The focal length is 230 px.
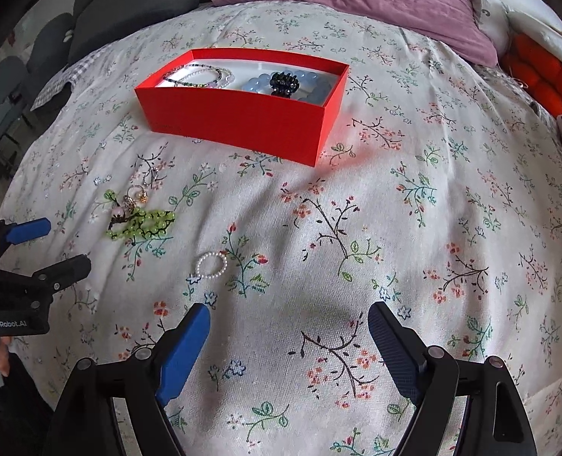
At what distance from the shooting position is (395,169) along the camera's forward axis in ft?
0.56

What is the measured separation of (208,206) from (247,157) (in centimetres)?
5.1

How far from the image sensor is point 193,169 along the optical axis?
0.18 metres

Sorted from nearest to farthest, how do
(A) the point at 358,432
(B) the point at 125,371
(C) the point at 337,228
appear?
(B) the point at 125,371
(A) the point at 358,432
(C) the point at 337,228

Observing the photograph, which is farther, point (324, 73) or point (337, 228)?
point (324, 73)

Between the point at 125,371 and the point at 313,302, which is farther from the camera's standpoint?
the point at 313,302

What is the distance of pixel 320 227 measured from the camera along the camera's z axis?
0.492ft

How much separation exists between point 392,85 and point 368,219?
21.0 centimetres

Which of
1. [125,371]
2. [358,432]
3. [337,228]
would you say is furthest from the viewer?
[337,228]

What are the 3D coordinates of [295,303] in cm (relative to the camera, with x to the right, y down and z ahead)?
(0.8, 4.3, 12.8)

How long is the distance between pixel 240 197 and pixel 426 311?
148mm

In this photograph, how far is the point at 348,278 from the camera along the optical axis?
0.440ft

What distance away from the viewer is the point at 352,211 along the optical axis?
0.511 ft

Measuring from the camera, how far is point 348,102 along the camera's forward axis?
218mm

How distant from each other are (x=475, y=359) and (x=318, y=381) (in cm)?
11.0

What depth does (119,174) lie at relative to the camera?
0.18 meters

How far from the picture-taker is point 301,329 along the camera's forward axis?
11.9 centimetres

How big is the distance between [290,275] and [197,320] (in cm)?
6.2

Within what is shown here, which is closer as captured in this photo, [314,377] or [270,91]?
[314,377]

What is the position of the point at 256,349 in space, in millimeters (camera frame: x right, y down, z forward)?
(-14, 66, 114)

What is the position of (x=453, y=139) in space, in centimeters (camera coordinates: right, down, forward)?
(19.1, -10.4, 19.7)

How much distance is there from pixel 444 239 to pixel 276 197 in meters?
0.13

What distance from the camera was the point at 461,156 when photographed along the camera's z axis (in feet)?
0.61
